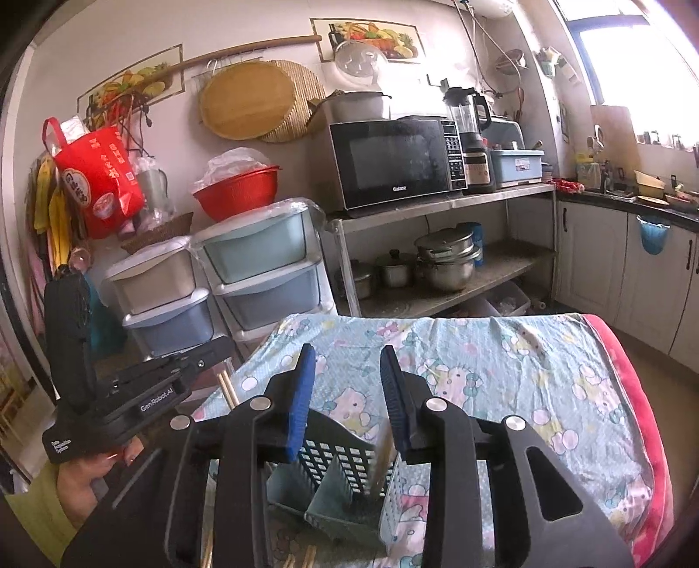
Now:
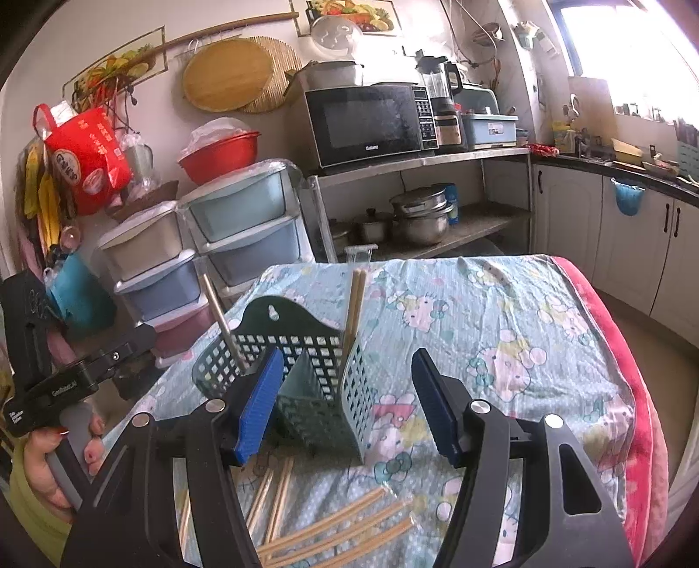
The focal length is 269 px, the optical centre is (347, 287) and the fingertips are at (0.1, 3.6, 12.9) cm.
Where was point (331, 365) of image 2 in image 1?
[363, 469]
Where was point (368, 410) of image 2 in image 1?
[397, 503]
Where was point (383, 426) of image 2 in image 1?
[410, 518]
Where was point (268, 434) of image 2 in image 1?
[289, 523]
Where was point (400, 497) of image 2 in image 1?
out of view
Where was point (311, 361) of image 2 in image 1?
[341, 465]
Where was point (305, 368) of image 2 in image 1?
[335, 475]
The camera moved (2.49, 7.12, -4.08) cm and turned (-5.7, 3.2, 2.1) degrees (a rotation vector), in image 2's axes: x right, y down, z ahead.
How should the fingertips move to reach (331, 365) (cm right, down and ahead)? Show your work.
Match in image 1: (363, 469)
Lens distortion: too large to triangulate
Depth by eye ~ 27.2 cm
Right of the camera ~ -1.6 cm
Down from the camera ~ 8.1 cm
From the fingertips = (right, down, depth) - fingertips = (-1.6, 8.1, 27.2) - (0.1, 3.6, 12.9) = (-1.7, 4.5, 14.3) cm
Would closing now pinch that exact spot? no
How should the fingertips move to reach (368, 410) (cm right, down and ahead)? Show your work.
Match in image 1: (397, 503)
Lens distortion: too large to triangulate
Depth by eye ~ 26.6 cm
Right of the camera ~ 2.3 cm
Down from the camera ~ 13.2 cm
From the fingertips = (right, down, depth) - fingertips = (2.3, 13.2, 26.6) - (0.1, 3.6, 12.9) = (2.2, 9.6, 13.7) cm
Would closing now pinch that exact spot? no
